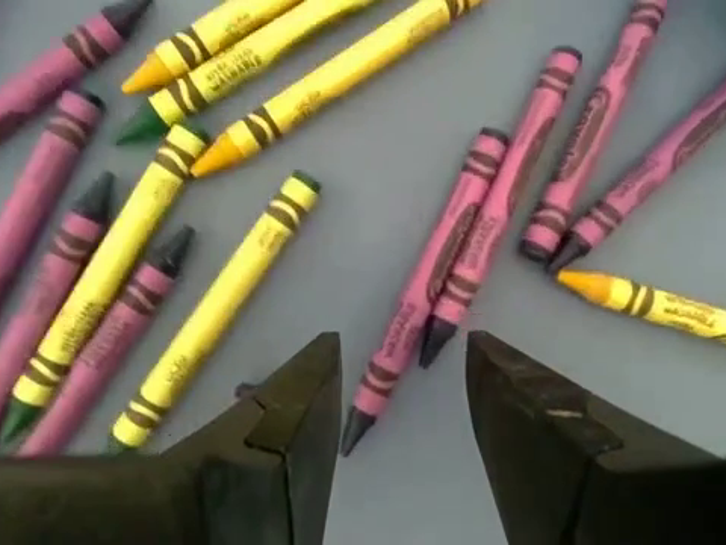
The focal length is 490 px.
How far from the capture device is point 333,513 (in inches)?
5.01

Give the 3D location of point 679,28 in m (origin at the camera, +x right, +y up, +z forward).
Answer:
(0.089, 0.068, 0.136)

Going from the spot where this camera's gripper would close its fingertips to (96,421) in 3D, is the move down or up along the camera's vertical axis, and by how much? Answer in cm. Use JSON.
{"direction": "down", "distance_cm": 2.0}

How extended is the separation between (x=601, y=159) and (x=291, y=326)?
95 millimetres

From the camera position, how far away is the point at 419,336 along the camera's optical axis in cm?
12.9

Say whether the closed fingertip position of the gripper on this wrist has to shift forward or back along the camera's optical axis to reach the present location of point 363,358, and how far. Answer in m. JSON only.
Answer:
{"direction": "forward", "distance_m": 0.020}

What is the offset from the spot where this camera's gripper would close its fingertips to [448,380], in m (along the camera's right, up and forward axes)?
(0.012, -0.010, 0.021)

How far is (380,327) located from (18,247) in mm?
94

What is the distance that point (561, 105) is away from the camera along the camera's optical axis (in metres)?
0.130

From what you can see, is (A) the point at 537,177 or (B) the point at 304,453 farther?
(A) the point at 537,177

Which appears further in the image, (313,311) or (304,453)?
(313,311)

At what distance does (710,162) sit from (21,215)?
0.599 feet

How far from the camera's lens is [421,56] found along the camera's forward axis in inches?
5.22

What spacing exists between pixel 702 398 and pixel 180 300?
0.467 feet

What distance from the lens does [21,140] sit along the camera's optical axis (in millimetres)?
127

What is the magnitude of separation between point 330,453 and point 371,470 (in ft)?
0.163

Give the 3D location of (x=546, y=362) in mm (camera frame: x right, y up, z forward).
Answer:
(49, -24, 131)

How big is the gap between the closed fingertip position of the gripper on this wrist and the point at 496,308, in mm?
35

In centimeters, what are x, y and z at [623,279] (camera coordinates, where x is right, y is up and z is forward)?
(7.1, -0.2, 13.3)

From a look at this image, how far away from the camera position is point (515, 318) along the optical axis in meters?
0.131

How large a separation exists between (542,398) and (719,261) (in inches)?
3.78

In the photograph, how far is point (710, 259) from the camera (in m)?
0.134

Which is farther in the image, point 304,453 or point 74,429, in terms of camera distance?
point 74,429

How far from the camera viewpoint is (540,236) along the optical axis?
0.416 ft

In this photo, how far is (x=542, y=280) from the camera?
132 millimetres
